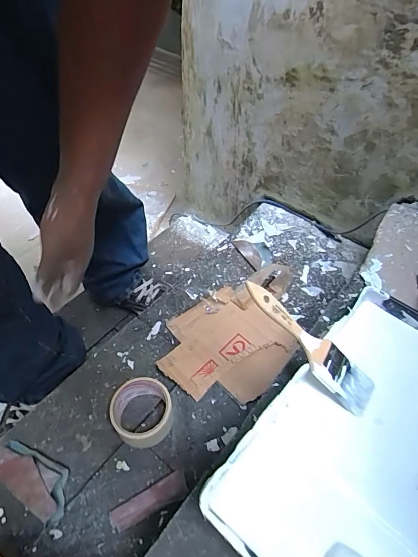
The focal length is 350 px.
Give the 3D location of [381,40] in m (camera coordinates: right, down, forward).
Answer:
(0.260, -0.357, 0.531)

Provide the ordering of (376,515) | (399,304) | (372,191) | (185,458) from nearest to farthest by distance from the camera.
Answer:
(376,515) → (399,304) → (185,458) → (372,191)

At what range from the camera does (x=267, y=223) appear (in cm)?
83.3

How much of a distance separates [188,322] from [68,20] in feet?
1.54

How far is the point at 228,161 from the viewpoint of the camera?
2.893ft

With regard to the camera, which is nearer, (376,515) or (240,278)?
(376,515)

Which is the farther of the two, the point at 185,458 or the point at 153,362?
the point at 153,362

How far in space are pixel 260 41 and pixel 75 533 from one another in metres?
0.83

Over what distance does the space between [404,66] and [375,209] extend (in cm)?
25.1

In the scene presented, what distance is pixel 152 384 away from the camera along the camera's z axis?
544mm

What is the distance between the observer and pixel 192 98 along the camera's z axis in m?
0.83

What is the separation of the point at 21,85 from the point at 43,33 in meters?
0.06

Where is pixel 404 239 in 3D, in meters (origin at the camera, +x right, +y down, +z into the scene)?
(0.331, -0.066, 0.599)

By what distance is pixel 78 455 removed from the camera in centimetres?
51.8

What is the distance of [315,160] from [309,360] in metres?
0.49

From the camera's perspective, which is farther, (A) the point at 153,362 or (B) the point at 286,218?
(B) the point at 286,218

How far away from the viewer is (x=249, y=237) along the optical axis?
813 mm

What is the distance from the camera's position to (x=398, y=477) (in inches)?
14.32

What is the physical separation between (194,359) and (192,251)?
0.46m

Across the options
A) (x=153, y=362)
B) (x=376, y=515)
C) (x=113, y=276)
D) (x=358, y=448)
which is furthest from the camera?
(x=113, y=276)

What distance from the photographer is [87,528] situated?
0.46 metres

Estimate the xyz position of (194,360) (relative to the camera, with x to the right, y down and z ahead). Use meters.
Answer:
(-0.025, 0.140, 0.600)

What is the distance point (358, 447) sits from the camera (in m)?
0.38
